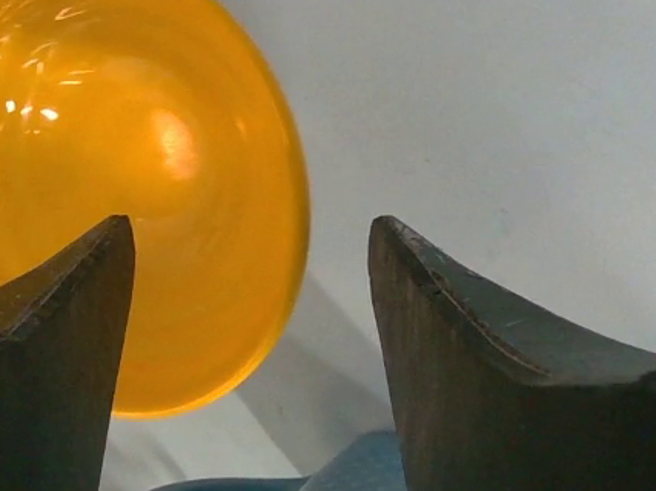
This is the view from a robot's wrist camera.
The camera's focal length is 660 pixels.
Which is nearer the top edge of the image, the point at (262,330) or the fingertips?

The fingertips are closer to the top edge than the point at (262,330).

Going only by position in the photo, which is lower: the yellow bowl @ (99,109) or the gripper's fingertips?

The gripper's fingertips are lower in the photo.

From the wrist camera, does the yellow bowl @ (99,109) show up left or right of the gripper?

Left, judging by the image.

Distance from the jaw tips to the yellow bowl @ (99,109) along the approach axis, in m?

Around 0.049 meters forward.

